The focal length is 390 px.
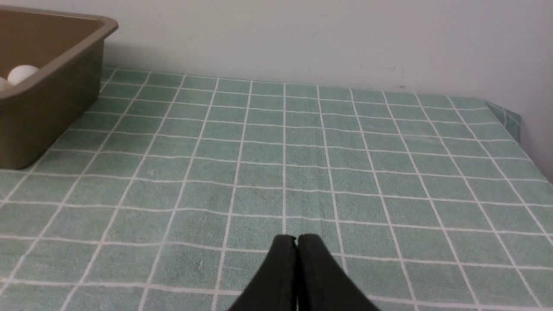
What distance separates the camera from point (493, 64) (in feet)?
1.899

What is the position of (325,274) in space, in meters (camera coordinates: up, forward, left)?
(-0.026, 0.090, -0.009)

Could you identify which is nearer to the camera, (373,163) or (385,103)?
(373,163)

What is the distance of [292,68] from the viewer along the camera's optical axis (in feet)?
1.924

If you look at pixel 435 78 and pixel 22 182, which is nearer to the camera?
pixel 22 182

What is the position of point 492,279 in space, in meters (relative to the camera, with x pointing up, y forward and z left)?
(-0.094, 0.315, -0.166)

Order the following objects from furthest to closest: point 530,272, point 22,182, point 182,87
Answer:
point 182,87 → point 22,182 → point 530,272

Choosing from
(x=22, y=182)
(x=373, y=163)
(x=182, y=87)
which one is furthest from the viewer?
(x=182, y=87)

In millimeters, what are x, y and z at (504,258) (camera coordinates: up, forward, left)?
(-81, 334, -186)

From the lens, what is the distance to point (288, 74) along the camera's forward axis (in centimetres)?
59.1

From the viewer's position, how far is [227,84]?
0.568 meters

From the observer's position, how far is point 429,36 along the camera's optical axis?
556mm

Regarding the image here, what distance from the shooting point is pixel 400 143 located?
0.473 metres

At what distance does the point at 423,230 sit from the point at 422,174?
88 millimetres

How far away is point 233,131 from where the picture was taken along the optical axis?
1.528 feet

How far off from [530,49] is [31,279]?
2.142 feet

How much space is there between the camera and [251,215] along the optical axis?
35.2 centimetres

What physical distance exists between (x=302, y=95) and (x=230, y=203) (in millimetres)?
250

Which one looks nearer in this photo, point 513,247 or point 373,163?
point 513,247

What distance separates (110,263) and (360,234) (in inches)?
8.01

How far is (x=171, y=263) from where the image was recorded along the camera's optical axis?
30.2 centimetres

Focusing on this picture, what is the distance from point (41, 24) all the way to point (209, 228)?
0.352 meters

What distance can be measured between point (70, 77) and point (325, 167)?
0.283 metres
